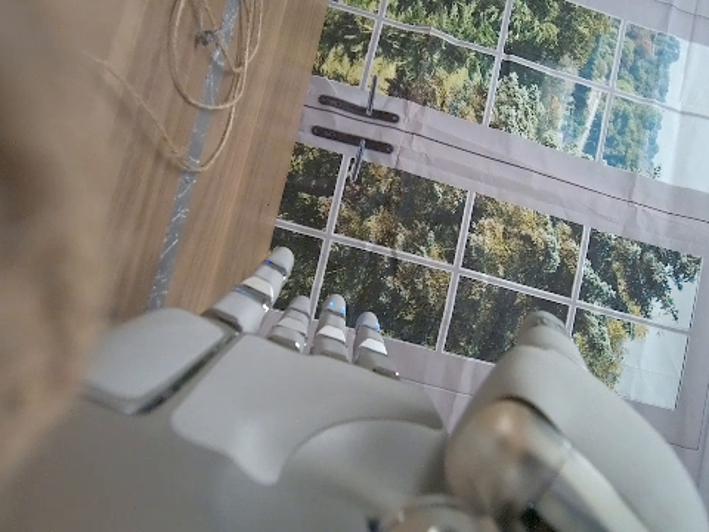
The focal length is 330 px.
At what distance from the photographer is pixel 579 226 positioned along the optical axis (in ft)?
1.670

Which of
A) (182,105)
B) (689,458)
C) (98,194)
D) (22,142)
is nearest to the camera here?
(22,142)

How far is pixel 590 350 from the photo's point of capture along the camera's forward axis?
1.625 feet

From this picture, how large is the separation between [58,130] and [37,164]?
0.015 m

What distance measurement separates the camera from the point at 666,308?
500 millimetres

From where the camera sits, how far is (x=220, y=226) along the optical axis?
30.3cm

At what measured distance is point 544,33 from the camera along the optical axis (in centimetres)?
53.5

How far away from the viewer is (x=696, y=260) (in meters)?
0.505

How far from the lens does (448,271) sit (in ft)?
1.622

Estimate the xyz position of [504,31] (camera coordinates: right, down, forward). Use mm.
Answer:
(247, -354, 535)

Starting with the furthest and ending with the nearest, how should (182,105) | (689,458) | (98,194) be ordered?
(689,458) > (182,105) > (98,194)

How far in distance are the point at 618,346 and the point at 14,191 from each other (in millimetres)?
673

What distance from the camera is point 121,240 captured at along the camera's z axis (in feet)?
0.593

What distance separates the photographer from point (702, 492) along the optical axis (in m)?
0.480

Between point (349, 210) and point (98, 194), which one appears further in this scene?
point (349, 210)

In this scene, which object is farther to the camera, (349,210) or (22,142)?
(349,210)

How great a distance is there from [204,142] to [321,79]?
13.23 inches

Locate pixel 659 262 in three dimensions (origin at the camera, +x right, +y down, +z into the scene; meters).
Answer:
(0.501, -0.005, 0.506)

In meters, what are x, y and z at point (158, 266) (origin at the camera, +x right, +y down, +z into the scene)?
(-0.125, 0.001, 0.220)

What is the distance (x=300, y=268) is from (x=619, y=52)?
24.59 inches

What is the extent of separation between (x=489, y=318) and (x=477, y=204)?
6.48 inches

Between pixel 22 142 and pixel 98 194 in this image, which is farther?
pixel 98 194

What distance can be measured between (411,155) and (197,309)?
36.4 cm
